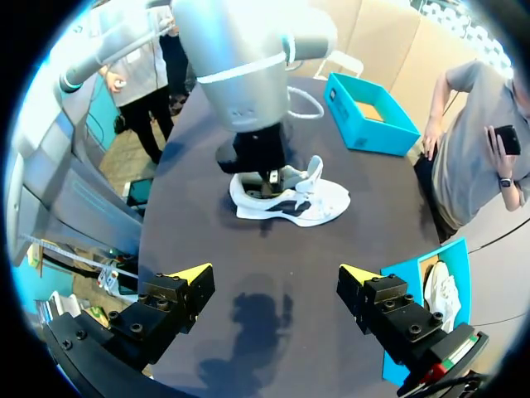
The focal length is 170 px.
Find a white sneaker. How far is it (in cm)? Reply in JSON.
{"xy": [311, 201], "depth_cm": 38.0}
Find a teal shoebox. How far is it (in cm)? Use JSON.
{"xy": [383, 132], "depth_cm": 46.9}
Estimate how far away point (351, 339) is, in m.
0.304
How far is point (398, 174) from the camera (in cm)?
53.7
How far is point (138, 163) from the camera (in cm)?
136.2
